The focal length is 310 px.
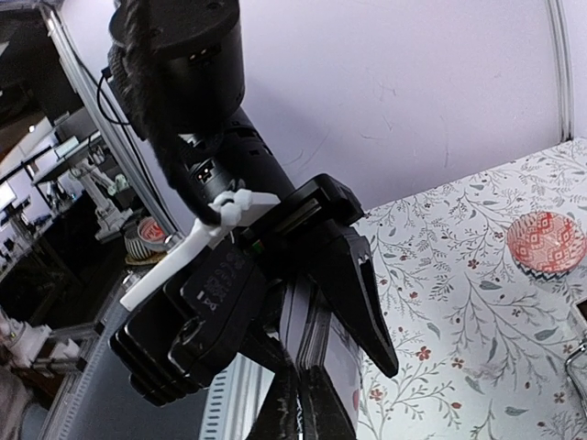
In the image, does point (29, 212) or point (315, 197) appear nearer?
point (315, 197)

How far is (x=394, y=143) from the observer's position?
2.056 feet

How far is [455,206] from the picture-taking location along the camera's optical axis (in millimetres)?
529

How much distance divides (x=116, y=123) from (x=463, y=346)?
735mm

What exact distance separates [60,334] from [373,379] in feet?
2.774

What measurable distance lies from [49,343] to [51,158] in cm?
365.3

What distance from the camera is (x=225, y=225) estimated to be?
0.298 feet

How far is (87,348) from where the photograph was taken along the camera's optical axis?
603mm

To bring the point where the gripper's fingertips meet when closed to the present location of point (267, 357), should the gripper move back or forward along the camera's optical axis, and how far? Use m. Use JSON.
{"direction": "forward", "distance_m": 0.050}

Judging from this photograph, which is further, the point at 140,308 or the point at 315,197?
the point at 315,197

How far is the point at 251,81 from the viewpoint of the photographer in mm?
569

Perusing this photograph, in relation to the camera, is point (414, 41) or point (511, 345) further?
point (414, 41)

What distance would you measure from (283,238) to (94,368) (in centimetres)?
66.8

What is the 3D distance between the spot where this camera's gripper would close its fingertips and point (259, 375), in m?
0.358

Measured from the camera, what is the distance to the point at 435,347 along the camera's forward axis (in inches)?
13.25

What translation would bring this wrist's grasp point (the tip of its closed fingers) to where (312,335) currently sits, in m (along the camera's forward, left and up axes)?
(0.029, -0.006, 0.004)

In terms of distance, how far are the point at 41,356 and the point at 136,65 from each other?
97.8 cm

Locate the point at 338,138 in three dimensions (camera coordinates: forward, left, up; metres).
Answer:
(0.628, -0.090, 0.164)

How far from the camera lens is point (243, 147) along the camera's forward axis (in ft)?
0.538

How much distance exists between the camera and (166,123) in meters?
0.070

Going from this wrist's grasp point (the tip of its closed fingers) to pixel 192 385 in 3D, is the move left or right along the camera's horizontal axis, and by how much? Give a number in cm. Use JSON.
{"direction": "left", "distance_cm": 2.6}

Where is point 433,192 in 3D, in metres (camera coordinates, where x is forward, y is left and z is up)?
(0.591, -0.280, 0.052)

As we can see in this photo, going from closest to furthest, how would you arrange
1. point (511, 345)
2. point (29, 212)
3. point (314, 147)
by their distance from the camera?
point (511, 345) → point (314, 147) → point (29, 212)

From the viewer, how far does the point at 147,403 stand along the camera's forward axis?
0.419 meters

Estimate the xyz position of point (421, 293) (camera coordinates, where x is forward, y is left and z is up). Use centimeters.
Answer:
(41.5, -18.1, -10.8)

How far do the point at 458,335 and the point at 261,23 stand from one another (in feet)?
1.983

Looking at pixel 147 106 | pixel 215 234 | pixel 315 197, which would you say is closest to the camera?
pixel 147 106
